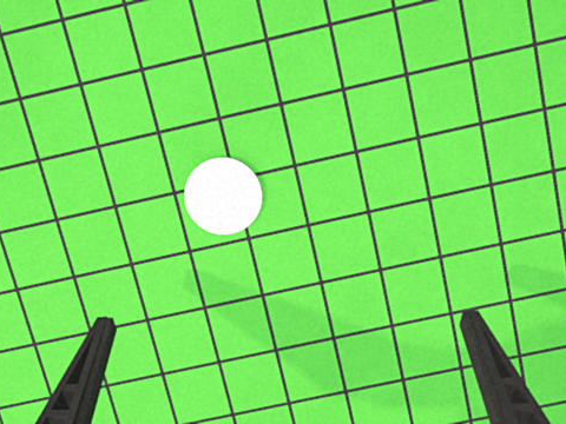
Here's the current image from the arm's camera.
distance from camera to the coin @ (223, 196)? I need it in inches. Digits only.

6.7

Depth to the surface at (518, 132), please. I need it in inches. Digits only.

6.7

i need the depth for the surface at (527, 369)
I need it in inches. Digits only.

7.2

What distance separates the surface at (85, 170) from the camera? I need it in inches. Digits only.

6.8

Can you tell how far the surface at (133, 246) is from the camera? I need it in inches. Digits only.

6.9

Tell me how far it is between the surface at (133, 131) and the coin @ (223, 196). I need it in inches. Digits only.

1.3

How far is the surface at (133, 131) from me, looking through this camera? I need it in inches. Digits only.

6.7

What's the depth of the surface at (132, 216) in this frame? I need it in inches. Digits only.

6.8

